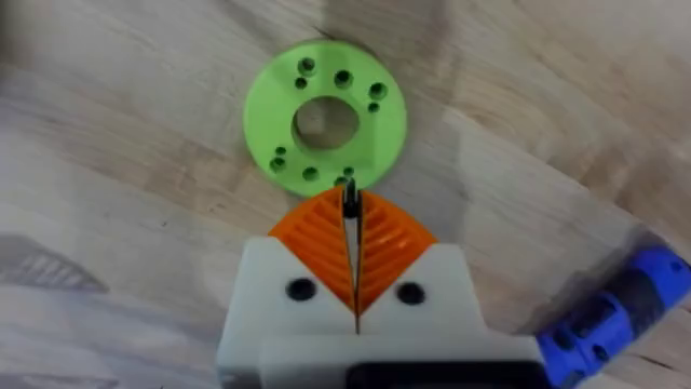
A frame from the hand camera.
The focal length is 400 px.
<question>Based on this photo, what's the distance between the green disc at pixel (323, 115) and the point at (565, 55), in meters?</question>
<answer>0.141 meters.</answer>
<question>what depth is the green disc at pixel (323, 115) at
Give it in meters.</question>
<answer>0.228 meters.</answer>
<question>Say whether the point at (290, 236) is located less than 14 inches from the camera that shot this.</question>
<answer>Yes.</answer>
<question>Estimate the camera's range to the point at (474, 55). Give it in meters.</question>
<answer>0.219 meters.</answer>
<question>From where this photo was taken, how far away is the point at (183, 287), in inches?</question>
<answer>11.2 inches.</answer>
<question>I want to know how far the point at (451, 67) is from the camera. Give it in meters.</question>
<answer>0.222 meters.</answer>
